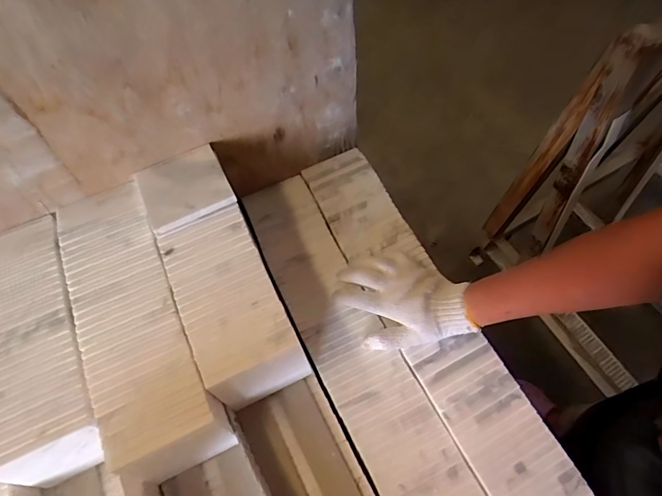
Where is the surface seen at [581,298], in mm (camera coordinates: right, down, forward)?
(248, 50, 399)

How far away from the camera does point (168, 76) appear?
0.436m

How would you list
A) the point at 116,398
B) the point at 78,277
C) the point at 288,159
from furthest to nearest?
the point at 288,159 > the point at 78,277 > the point at 116,398

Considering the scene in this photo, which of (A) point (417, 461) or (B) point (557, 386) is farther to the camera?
(B) point (557, 386)

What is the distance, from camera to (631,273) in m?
0.353

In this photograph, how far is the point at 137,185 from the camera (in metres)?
0.496

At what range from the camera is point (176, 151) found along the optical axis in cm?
50.8

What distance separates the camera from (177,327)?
1.380ft

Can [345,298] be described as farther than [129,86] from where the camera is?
Yes

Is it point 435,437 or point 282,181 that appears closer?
point 435,437

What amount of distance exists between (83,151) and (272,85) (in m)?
0.231

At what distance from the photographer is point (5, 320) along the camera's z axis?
0.431 metres

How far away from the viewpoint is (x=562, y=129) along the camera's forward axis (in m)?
0.861

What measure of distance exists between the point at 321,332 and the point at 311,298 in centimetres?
4.7

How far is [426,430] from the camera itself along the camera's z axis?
0.467 metres

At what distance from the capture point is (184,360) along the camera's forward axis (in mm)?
406

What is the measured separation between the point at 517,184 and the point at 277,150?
2.381 feet

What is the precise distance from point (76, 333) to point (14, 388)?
71 mm

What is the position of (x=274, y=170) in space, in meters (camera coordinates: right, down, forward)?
(-0.085, -0.117, 0.609)

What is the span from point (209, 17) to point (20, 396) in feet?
1.373

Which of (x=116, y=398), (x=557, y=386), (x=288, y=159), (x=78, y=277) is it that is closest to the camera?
(x=116, y=398)

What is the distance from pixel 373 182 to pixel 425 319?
0.240 meters

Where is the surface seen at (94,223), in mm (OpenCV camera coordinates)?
(-281, -30, 480)
